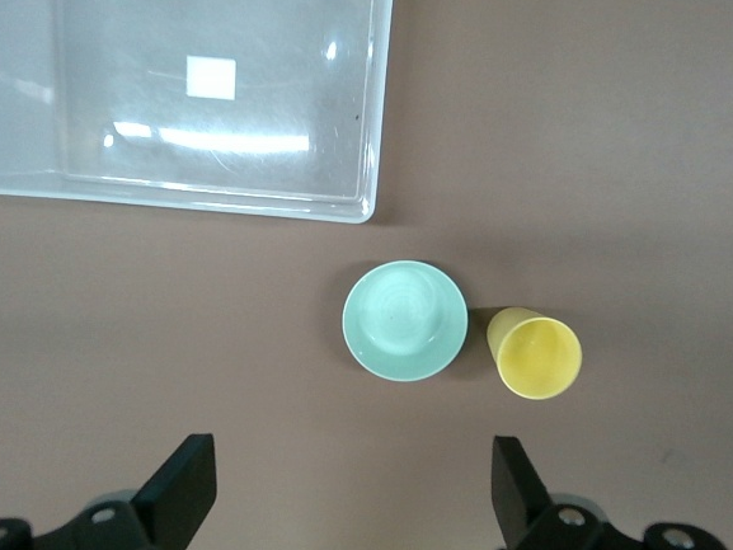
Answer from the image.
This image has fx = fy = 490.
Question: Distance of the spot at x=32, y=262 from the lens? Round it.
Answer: Roughly 50 cm from the viewpoint.

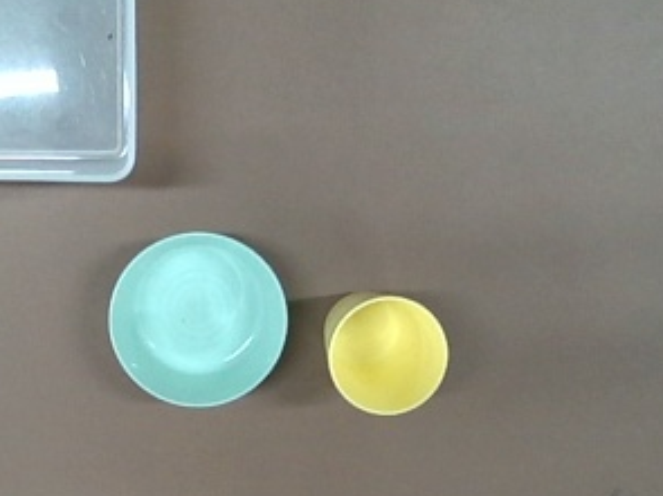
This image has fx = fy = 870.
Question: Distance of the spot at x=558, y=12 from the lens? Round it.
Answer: Roughly 64 cm from the viewpoint.

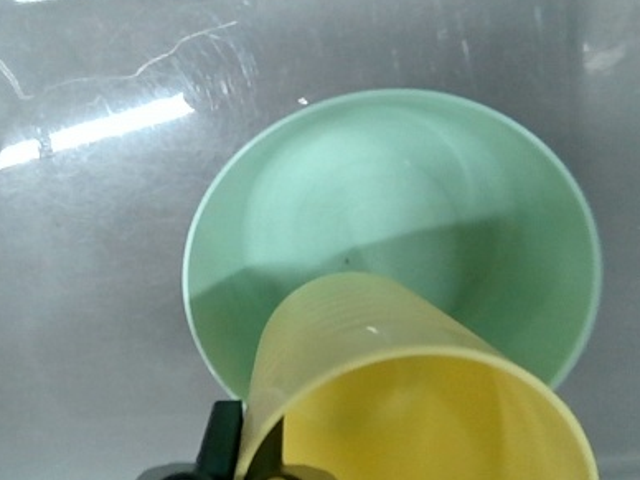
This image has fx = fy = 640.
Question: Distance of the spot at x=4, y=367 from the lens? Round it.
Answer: Roughly 24 cm from the viewpoint.

